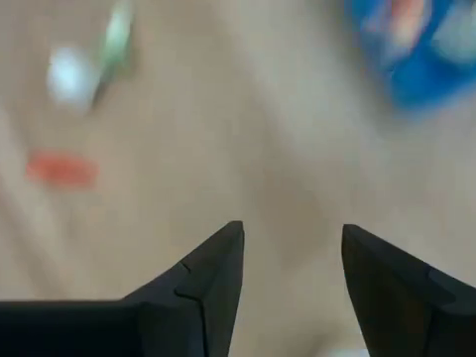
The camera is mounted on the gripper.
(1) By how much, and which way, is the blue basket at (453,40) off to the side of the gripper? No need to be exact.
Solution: 9 cm right
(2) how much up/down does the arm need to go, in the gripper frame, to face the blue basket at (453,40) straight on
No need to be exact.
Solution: 7 cm up
